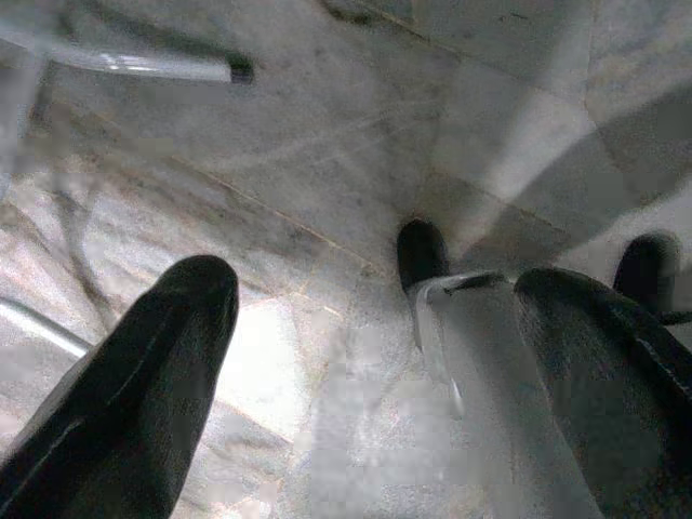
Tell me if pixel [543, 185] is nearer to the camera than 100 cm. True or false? true
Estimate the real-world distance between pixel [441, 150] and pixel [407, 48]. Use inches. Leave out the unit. 5.8
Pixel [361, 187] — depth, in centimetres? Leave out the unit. 63.7
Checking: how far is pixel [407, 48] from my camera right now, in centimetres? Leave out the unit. 60.3
